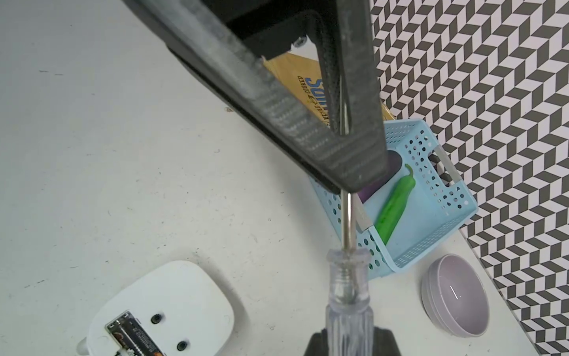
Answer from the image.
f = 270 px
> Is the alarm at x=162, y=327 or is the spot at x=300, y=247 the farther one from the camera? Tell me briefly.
That's the spot at x=300, y=247.
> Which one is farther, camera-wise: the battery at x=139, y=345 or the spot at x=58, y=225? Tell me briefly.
My answer is the spot at x=58, y=225.
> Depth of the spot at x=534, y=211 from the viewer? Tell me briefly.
It's roughly 428 millimeters from the lens.
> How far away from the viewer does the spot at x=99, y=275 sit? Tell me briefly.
That's 268 millimeters.
